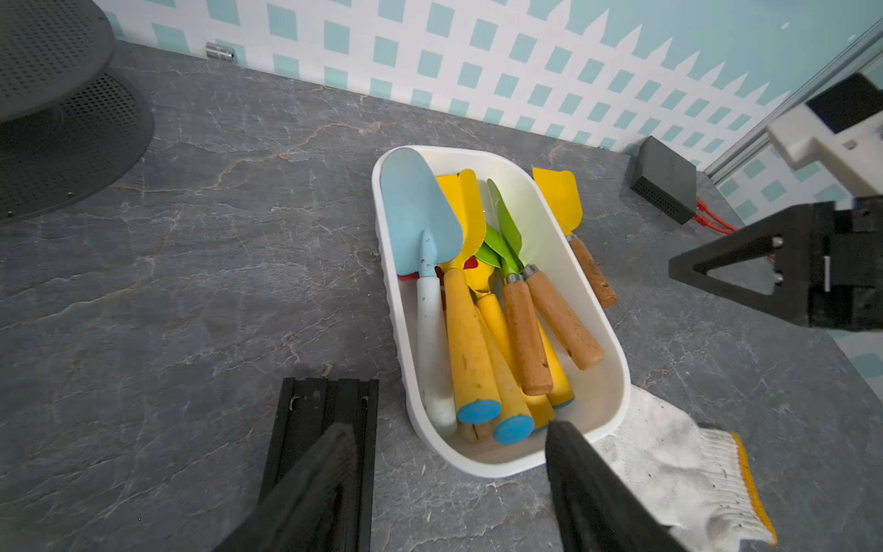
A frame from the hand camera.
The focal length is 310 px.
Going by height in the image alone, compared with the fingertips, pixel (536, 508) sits lower.
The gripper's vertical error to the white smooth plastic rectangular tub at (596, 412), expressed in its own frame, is 0.092 m down.
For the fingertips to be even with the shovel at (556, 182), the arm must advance 0.344 m.
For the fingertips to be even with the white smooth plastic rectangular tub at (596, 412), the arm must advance 0.085 m.
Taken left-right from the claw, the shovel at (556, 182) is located 0.145 m to the right.
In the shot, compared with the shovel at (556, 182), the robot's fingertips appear lower.
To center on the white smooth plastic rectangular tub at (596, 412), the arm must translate right.
